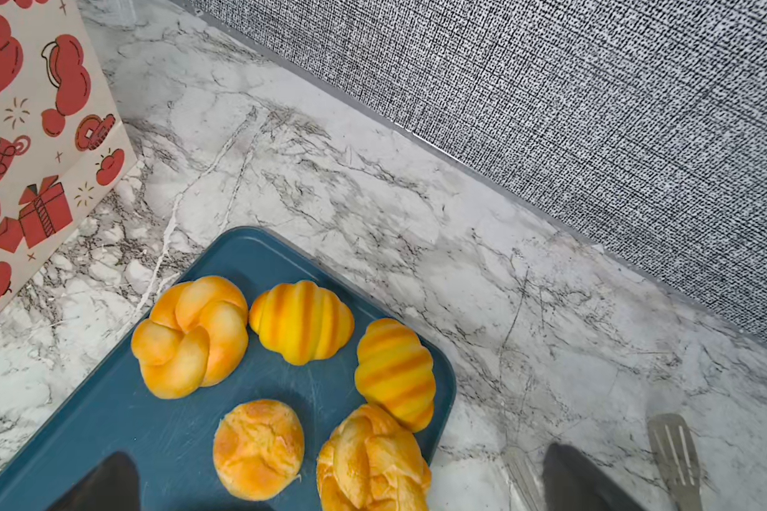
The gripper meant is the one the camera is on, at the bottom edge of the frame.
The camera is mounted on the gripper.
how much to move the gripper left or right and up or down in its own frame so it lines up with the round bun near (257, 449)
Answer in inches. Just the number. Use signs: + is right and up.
[-2.5, -6.9]
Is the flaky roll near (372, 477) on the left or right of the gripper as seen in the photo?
right
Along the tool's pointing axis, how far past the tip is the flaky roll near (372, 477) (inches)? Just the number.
5.5
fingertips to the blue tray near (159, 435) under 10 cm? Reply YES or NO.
NO.
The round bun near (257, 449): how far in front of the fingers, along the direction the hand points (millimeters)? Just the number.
147
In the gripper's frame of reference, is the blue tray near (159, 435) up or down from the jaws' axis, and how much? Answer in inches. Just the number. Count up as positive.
-7.5
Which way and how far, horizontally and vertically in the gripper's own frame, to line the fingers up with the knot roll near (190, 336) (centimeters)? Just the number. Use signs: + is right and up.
[-12.6, -13.1]
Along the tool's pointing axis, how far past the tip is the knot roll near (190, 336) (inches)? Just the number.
8.3
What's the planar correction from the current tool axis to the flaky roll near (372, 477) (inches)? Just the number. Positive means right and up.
[0.8, -7.6]
